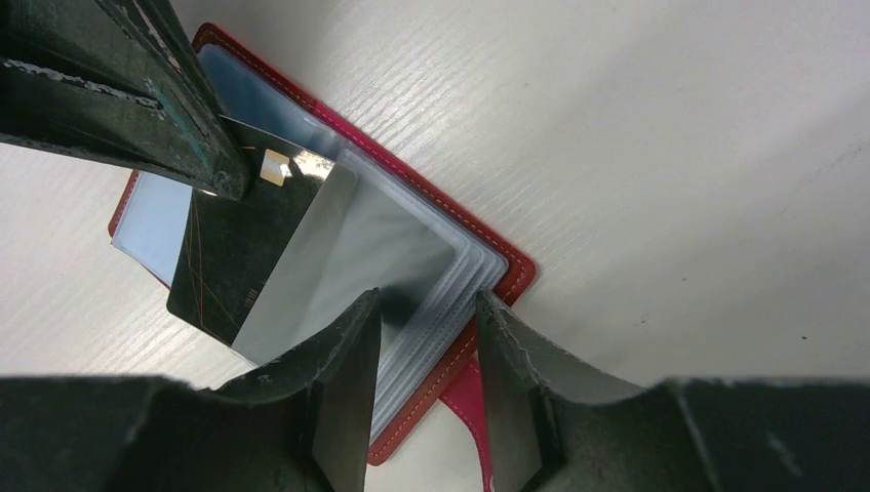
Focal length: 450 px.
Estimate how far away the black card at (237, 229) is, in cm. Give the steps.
Physical size ≈ 3.9 cm
Endpoints: (191, 203), (280, 254)
Apparent size = √((280 - 191)² + (254 - 203)²) = 103 px
Distance = focal length × physical size / apparent size = 450 × 3.9 / 103 = 17.0 cm
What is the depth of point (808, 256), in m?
0.132
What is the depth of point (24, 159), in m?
0.208
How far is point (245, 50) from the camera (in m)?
0.169
